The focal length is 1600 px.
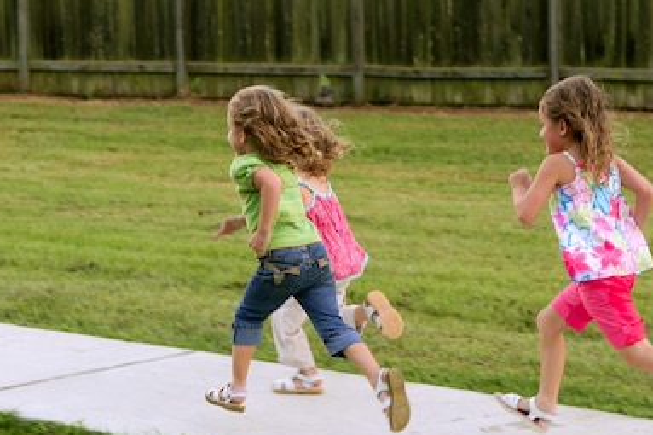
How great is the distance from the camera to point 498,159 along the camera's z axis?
1462 centimetres

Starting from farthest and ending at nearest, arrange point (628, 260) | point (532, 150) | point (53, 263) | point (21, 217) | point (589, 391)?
point (532, 150) → point (21, 217) → point (53, 263) → point (589, 391) → point (628, 260)

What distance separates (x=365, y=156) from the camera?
15.1 metres

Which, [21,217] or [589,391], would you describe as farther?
[21,217]

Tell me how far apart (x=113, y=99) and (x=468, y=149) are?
5645mm

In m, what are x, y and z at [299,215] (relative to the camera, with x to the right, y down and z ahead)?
(-0.10, -0.01, 5.72)

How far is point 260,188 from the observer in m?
5.56

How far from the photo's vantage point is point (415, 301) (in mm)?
8174

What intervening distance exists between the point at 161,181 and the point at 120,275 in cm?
490

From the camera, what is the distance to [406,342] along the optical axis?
23.8 ft

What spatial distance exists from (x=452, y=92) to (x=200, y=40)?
317 centimetres

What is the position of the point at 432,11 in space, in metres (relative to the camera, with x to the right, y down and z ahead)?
(1.11, -2.16, 16.84)

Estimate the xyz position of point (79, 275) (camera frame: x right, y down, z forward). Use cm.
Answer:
(-137, 32, 889)

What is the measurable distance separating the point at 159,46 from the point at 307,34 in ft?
6.58

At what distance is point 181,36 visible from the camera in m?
18.4

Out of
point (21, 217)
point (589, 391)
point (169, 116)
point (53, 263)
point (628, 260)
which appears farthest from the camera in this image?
point (169, 116)

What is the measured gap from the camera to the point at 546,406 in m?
5.40

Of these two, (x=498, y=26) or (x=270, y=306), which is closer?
(x=270, y=306)

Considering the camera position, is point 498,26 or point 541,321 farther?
point 498,26

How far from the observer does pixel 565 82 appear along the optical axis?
532 centimetres

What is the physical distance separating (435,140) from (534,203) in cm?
1042

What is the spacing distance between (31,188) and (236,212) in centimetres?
222

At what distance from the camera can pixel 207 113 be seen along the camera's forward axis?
17.9m
